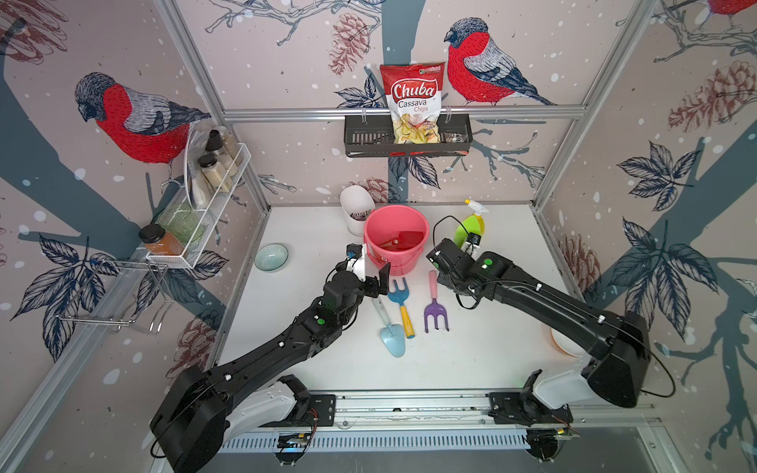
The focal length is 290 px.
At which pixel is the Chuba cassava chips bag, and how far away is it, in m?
(414, 93), 0.818 m
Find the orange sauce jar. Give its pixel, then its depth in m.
(167, 244), 0.623 m
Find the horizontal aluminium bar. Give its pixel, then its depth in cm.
(513, 113), 98.4 cm
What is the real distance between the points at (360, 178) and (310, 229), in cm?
29.3
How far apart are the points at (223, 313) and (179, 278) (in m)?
0.239
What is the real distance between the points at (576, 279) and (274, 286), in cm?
107.6
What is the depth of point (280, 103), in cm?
94.5
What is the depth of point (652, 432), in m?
0.717
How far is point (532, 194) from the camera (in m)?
1.252
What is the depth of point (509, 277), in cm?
52.1
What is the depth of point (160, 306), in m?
0.651
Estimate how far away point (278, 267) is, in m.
0.976
